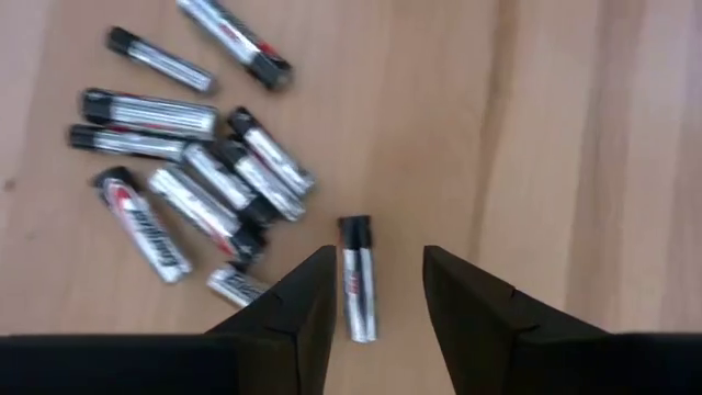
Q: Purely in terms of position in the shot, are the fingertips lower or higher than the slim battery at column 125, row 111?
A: The fingertips are lower in the shot.
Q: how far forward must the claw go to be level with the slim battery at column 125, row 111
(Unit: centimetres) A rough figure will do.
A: The slim battery at column 125, row 111 is 4 cm ahead.
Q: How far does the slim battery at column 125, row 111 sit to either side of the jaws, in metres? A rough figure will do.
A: My estimate is 0.10 m to the left.
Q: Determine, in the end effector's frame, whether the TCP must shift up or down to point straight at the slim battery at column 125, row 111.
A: Move the gripper up.
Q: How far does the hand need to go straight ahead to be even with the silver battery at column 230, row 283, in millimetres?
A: Roughly 19 mm.
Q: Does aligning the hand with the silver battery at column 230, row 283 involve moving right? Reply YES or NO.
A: NO
